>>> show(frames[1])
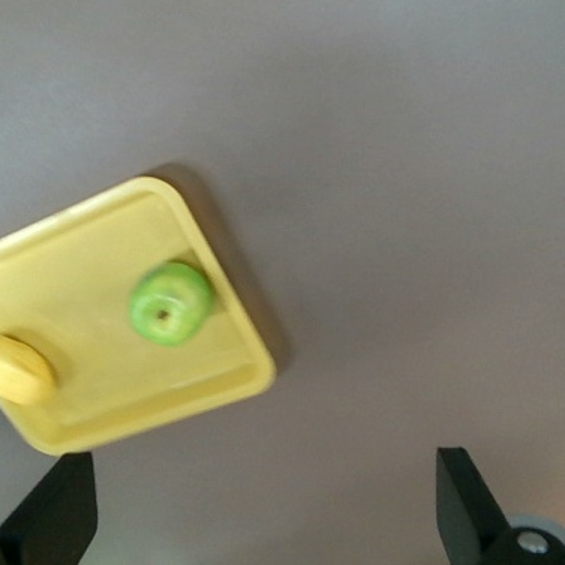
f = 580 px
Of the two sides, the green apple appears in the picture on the left.
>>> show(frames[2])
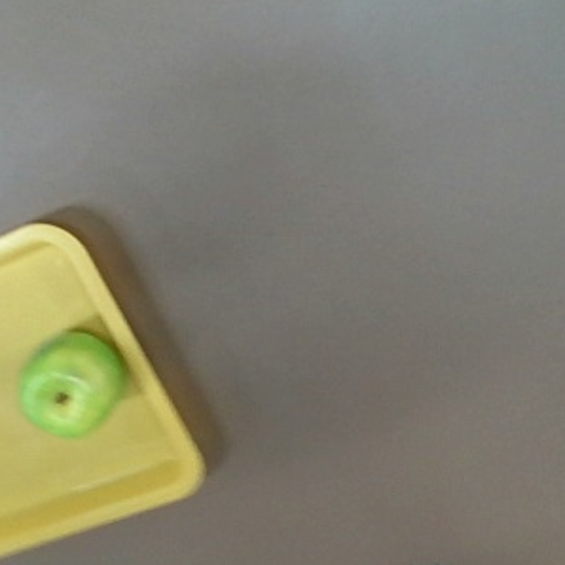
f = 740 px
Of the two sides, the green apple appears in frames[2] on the left.
